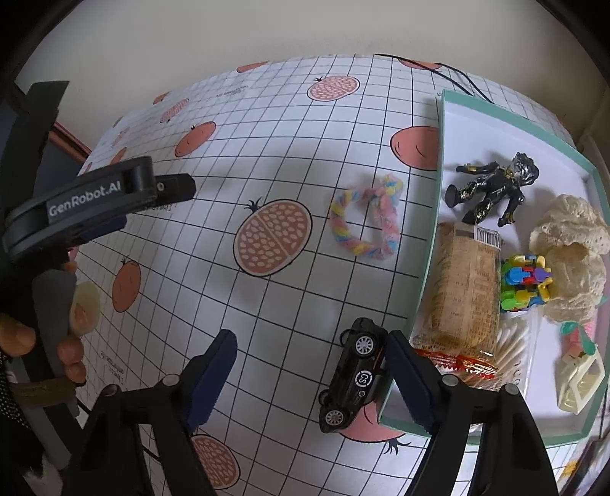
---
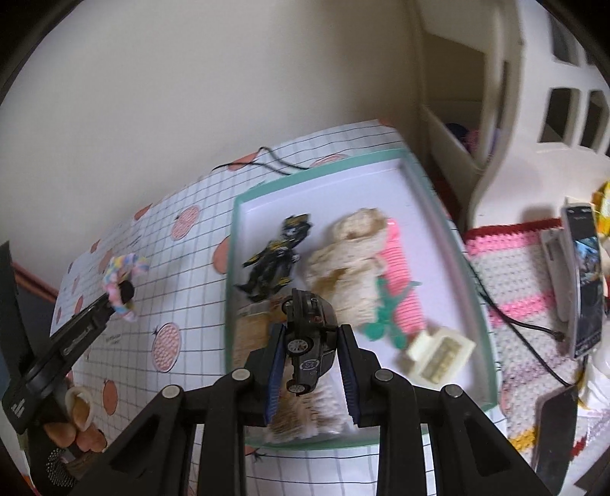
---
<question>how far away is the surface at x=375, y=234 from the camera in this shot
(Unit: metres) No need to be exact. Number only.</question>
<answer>0.17</answer>
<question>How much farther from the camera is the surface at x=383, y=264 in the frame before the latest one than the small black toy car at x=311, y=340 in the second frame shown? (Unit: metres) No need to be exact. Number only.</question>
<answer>0.05</answer>
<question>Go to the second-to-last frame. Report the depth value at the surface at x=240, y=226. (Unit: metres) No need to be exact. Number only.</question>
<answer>0.20</answer>
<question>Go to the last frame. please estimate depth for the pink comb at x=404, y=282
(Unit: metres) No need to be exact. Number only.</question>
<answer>0.19</answer>
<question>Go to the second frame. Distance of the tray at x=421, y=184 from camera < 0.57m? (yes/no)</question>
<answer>Yes</answer>
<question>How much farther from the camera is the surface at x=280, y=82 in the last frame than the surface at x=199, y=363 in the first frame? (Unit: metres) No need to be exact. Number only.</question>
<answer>0.23</answer>
